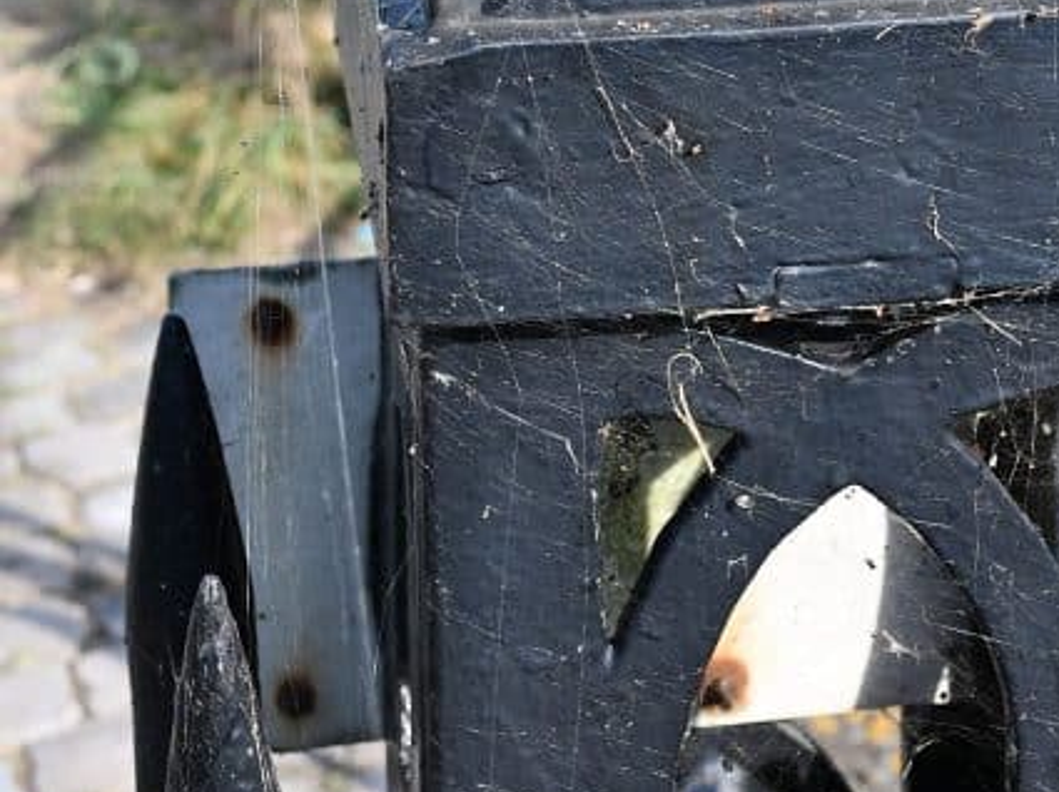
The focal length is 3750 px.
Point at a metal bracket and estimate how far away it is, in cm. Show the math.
Position in the image: (300, 476)
Edges: (280, 267), (330, 740)
Apparent span = sqrt((330 - 280)**2 + (740 - 267)**2) = 476 px
Real span ~ 10.0 cm
Depth = focal length * real span / apparent span = 3750 * 10.0 / 476 = 78.8 cm
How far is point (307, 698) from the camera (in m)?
0.79
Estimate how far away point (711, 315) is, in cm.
64.2
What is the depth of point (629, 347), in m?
0.64
